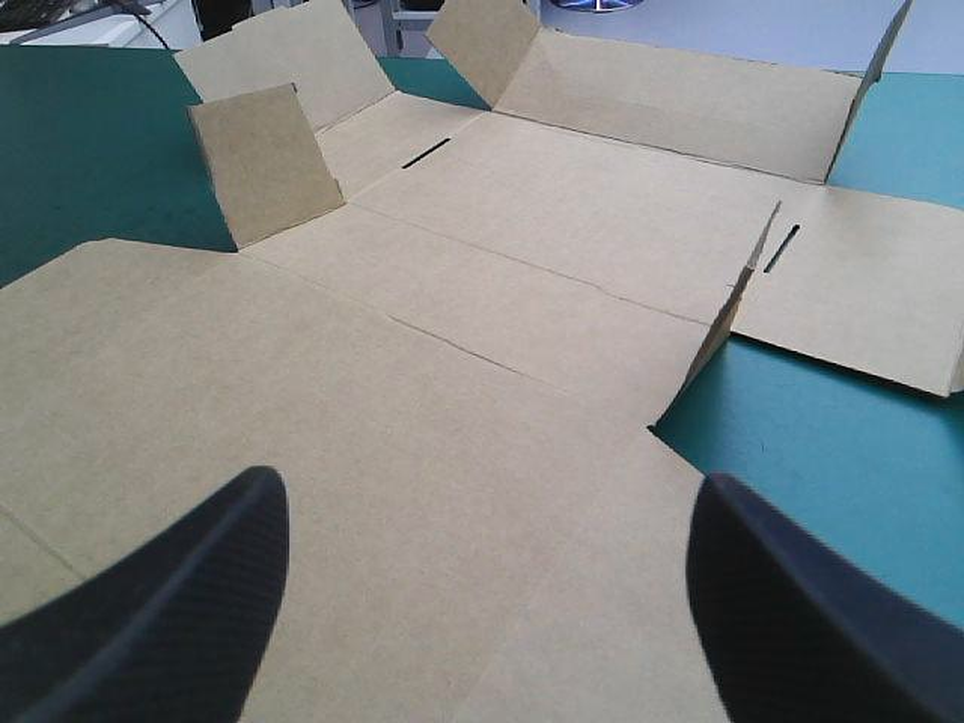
(1) how much further forward from the jaw tips to the box at column 497, row 347
Round it.
Solution: 0.27 m
(2) Is the box at column 497, row 347 within 0.05 m of the gripper's line of approach? (yes/no)
Solution: no
